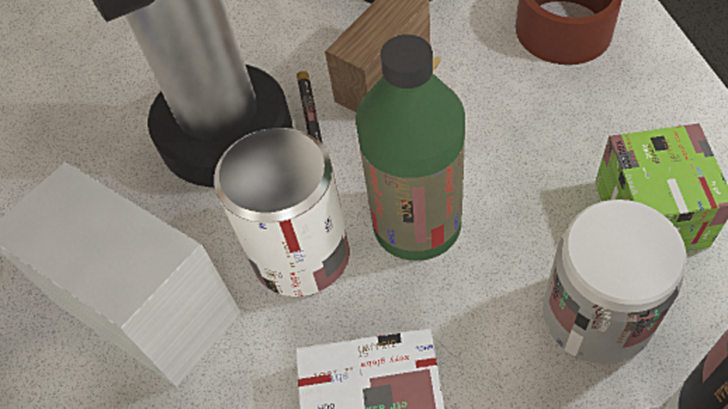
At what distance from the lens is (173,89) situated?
21.34 inches

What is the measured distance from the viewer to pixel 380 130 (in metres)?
0.444

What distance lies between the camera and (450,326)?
0.513 metres

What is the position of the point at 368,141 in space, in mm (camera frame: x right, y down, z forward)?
(4, -39, 452)

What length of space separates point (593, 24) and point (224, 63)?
0.308 metres

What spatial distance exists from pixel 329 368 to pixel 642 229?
222 mm

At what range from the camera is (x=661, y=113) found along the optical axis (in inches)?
23.82

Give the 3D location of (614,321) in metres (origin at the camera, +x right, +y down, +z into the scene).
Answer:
(0.153, 0.071, 0.422)

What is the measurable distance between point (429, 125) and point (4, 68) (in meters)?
0.448

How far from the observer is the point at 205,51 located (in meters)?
0.517

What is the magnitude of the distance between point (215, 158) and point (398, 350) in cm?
21.3

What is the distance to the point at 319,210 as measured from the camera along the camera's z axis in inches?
18.28

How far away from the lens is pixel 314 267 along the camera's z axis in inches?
19.95

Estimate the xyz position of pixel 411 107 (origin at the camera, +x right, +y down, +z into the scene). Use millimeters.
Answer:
(28, -57, 430)

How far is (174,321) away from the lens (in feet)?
1.542

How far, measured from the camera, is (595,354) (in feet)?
1.538
